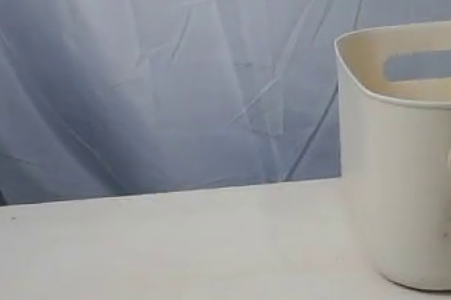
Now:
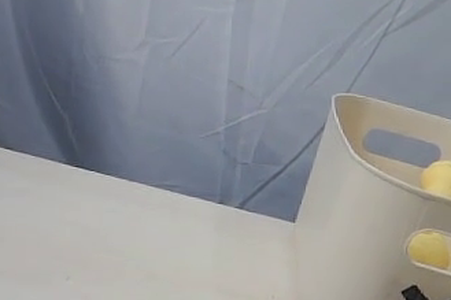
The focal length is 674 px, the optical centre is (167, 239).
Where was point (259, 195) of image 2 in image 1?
[303, 161]
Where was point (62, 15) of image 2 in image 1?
[60, 60]
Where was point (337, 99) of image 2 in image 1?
[340, 42]
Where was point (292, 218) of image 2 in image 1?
[338, 173]
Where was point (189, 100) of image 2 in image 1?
[204, 95]
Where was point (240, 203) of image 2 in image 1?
[287, 175]
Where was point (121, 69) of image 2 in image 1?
[130, 89]
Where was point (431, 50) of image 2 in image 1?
out of view
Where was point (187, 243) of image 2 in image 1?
[239, 233]
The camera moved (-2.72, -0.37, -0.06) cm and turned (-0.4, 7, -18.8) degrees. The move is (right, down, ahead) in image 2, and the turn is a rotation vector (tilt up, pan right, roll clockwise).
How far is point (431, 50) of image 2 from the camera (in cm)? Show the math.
Match in image 1: out of view, so can't triangulate
Depth by eye ≈ 76.1 cm
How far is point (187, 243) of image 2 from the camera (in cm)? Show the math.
Match in image 1: (239, 233)
Lens distortion: small
With the camera's turn undone = (239, 233) rotated by (0.4, -7, 18.8) degrees = (157, 238)
Shift in x = 157 - 187 = -30 px
Pixels from centre = 157 - 167 = -10 px
Depth = (focal length * move right - pixels from centre * move ahead) / shift = (674 * (-2.72) - (-10) * (-0.06)) / (-30) = (-1833.28 - 0.6) / (-30) = -1833.88 / (-30) = 61.1 cm
